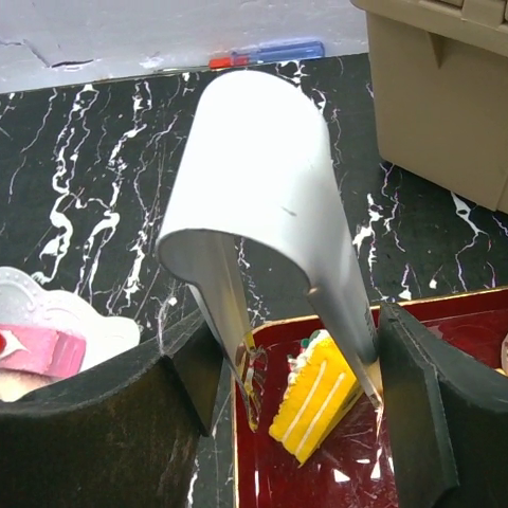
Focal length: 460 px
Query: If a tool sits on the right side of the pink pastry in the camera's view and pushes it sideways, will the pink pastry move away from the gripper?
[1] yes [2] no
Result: [1]
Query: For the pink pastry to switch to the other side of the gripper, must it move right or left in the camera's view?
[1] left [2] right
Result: [2]
